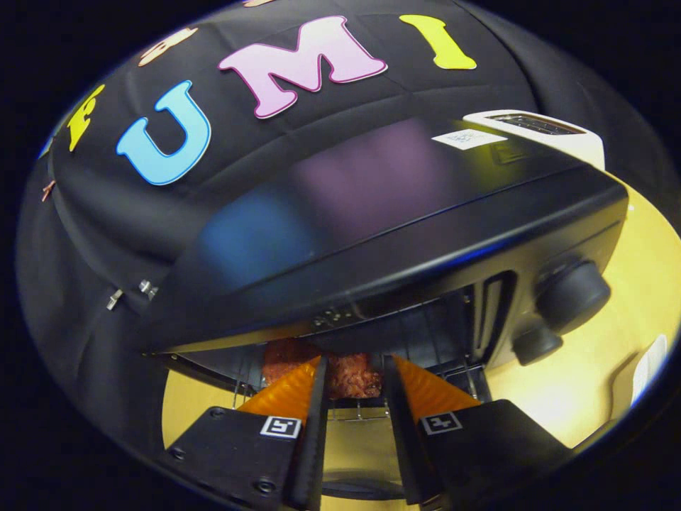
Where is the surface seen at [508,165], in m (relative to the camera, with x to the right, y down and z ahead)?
(0.065, -0.041, 0.066)

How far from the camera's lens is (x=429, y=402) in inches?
2.98

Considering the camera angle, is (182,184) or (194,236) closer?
(182,184)

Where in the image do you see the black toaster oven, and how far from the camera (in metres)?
(387,234), 0.072 metres

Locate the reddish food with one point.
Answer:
[352,375]

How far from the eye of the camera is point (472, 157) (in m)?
0.08

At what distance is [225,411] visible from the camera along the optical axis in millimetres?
64

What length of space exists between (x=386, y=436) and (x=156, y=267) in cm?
87.3

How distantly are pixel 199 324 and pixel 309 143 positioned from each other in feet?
1.77

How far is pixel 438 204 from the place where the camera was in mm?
71

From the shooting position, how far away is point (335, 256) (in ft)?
0.25

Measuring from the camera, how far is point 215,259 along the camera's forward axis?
13.9 cm

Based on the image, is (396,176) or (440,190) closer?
(440,190)

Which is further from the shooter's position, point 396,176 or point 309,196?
point 309,196

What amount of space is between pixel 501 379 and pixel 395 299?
0.19 m

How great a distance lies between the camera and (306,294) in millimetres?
71

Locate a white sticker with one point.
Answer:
(469, 138)

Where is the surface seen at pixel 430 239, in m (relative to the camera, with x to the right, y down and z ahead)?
(0.025, -0.005, 0.062)

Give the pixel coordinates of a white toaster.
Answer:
(547,131)

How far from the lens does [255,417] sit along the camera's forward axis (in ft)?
0.21

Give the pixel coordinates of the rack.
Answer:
(345, 408)

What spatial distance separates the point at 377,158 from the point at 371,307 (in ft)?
0.35
